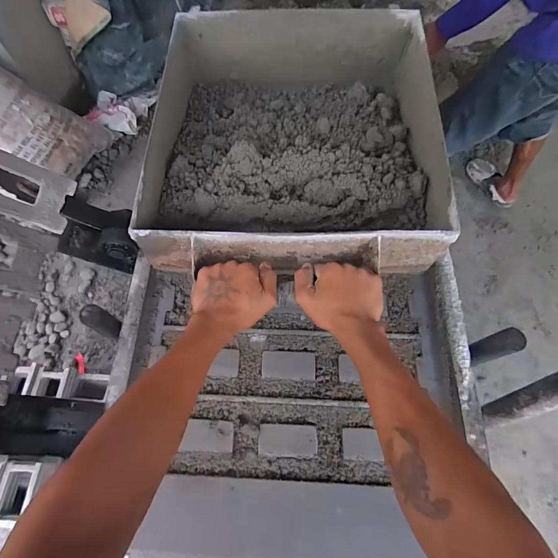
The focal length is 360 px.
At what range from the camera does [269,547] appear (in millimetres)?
1209

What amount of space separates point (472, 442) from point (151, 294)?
0.509m

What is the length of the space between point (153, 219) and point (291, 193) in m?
0.235

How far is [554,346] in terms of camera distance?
1.465 m

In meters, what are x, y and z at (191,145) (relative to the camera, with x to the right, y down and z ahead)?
(-0.162, -0.247, 0.650)

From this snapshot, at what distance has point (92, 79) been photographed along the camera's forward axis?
2032mm

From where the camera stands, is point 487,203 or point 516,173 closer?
point 516,173

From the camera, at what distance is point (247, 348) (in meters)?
0.553

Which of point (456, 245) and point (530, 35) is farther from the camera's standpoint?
point (456, 245)

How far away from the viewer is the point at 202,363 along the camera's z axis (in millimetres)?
395

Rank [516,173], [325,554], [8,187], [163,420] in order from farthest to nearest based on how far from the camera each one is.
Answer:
[516,173], [325,554], [8,187], [163,420]

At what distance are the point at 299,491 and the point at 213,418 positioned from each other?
96.2 centimetres

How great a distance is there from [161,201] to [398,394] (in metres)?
0.455

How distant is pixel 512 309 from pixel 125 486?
1.645m

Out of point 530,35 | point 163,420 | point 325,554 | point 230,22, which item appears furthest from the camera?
point 325,554

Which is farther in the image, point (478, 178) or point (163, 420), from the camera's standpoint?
point (478, 178)

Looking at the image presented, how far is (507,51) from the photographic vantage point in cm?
99.5

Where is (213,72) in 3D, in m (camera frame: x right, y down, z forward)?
(-0.143, -0.447, 0.760)

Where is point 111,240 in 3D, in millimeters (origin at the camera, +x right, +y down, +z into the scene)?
(-277, -64, 576)

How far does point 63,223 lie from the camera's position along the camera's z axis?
51.7cm

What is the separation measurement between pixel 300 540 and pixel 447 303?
1.081 metres

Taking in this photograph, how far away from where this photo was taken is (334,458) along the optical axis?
501mm

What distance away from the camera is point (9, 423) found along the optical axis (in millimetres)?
449
